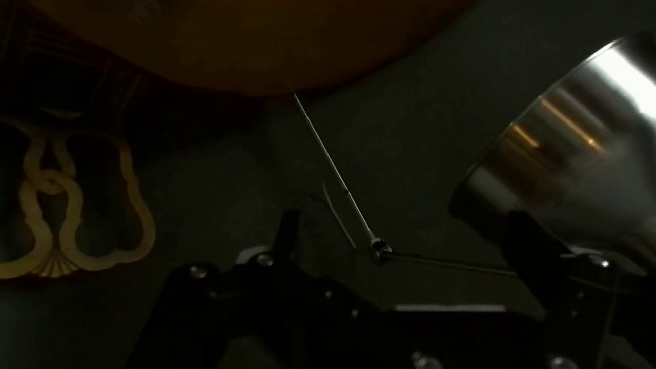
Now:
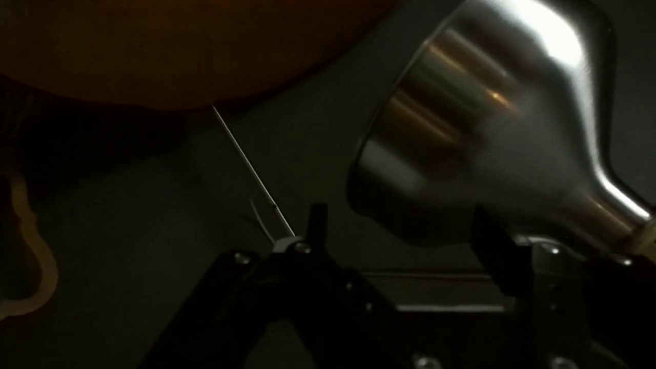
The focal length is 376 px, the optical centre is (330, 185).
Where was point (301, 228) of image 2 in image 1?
[366, 212]
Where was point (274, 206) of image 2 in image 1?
[347, 191]
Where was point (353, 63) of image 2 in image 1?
[428, 56]
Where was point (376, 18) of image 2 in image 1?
[456, 13]
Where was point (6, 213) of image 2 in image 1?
[116, 176]
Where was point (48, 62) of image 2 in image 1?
[169, 53]
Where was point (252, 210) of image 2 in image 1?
[322, 191]
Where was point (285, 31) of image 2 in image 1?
[368, 26]
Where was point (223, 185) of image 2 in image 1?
[297, 166]
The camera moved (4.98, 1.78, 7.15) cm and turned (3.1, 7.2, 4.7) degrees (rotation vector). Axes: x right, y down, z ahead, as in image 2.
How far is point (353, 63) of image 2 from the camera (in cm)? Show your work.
Match in image 1: (428, 56)
Lens distortion: small
Corrected for the turn = (428, 56) rotated by (-3.1, -7.2, -4.7) degrees = (368, 76)
Shift in x = 368 - 353 = 15 px
Pixels from centre = 368 - 330 = 38 px
Depth = (focal length * move right - pixels from centre * move ahead) / shift = (376 * 4.98 - 38 * 7.15) / 15 = (1872.48 - 271.7) / 15 = 1600.78 / 15 = 106.7 cm
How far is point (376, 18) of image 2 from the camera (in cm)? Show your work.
Match in image 1: (456, 13)
Lens distortion: small
Corrected for the turn = (456, 13) rotated by (-3.1, -7.2, -4.7) degrees = (390, 35)
Shift in y = 35 - 18 = 17 px
Pixels from centre = 35 - 185 = -150 px
Depth = (focal length * move down - pixels from centre * move ahead) / shift = (376 * 1.78 - (-150) * 7.15) / 17 = (669.28 - (-1072.5)) / 17 = 1741.78 / 17 = 102.5 cm
